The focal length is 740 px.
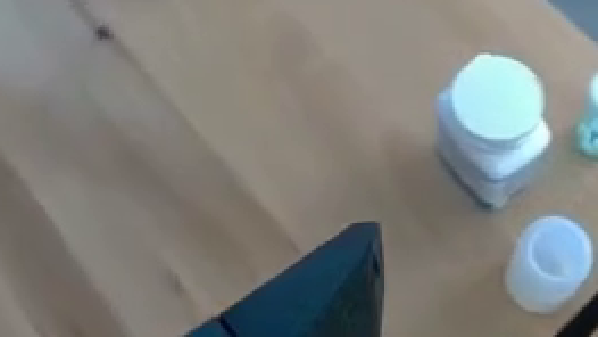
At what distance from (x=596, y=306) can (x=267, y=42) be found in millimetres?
228

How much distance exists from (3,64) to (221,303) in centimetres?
25.7

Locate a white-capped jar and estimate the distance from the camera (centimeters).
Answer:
[494,128], 29.4 centimeters

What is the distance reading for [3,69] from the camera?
62.0 cm

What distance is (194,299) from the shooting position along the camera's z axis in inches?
20.99

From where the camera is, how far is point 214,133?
1.336 ft

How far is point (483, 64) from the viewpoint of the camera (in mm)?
304

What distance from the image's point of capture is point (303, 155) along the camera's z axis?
39.5 centimetres

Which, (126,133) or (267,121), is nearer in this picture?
(267,121)

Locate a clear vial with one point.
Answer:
(549,260)

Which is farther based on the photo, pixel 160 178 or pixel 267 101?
pixel 160 178

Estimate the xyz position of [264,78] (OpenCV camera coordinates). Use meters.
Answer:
(-0.017, -0.049, 0.415)

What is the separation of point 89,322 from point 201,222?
0.308 ft

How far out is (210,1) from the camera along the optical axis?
43.9 cm

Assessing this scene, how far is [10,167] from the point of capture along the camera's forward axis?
23.19 inches

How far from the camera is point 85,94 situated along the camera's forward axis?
1.976 feet

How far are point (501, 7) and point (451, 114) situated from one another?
129 millimetres

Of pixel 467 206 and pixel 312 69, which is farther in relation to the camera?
pixel 312 69

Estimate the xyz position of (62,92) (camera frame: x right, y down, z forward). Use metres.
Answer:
(-0.171, -0.058, 0.606)
